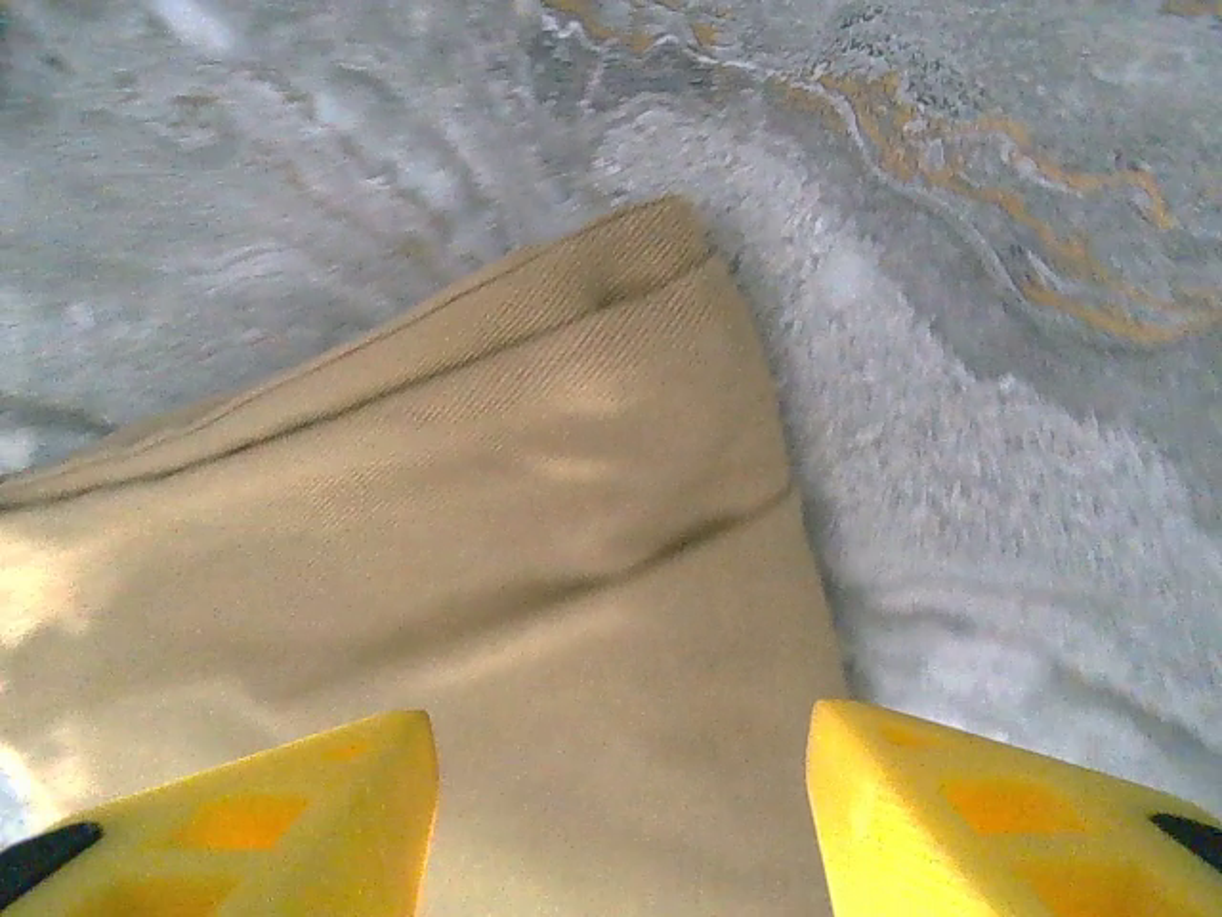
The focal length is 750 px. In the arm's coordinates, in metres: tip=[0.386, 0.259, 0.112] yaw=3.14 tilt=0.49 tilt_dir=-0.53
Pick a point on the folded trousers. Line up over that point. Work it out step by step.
Folded trousers: at (478, 574)
Spot straight below the gripper: (760, 562)
Offset right in the image ≈ -0.066 m
Offset up in the image ≈ -0.008 m
Image right, in the arm's axes = (cos(yaw), sin(yaw)) = (cos(3.14), sin(3.14)) = (-1.000, 0.002)
Image up, in the arm's axes = (-sin(yaw), cos(yaw)) = (-0.002, -1.000)
Move = offset right * image right + offset up * image up = -0.066 * (-1.000, 0.002) + (-0.008) * (-0.002, -1.000) = (0.066, 0.008) m
New position = tip + move = (0.386, 0.259) + (0.066, 0.008) = (0.452, 0.267) m
Distance to move = sqrt(0.066^2 + 0.008^2) = 0.066 m
Lined up before the move (within 0.02 m)? 0.066 >= 0.02, so no
